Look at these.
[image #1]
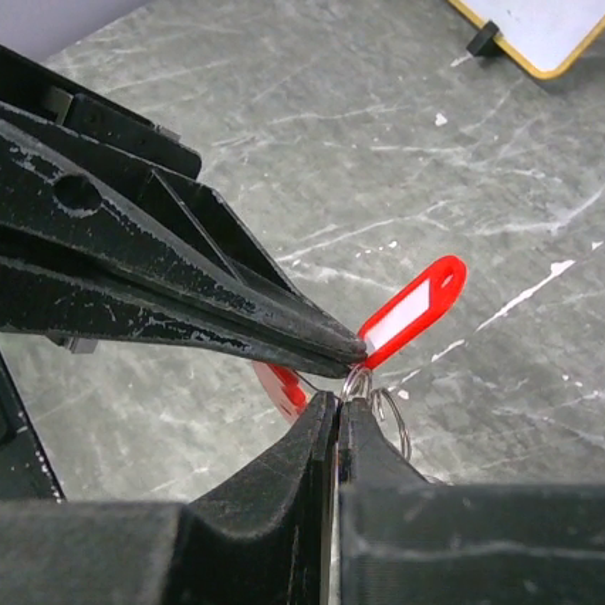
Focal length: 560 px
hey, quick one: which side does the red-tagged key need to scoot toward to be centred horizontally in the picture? left
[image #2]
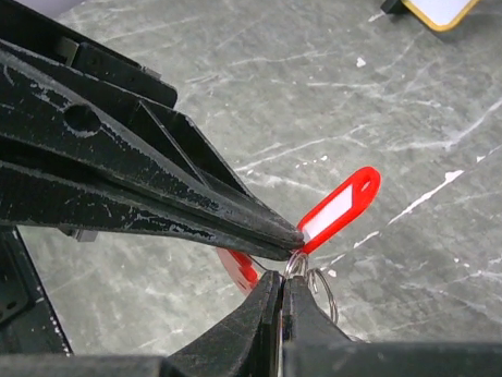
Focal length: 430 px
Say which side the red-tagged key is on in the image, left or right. right
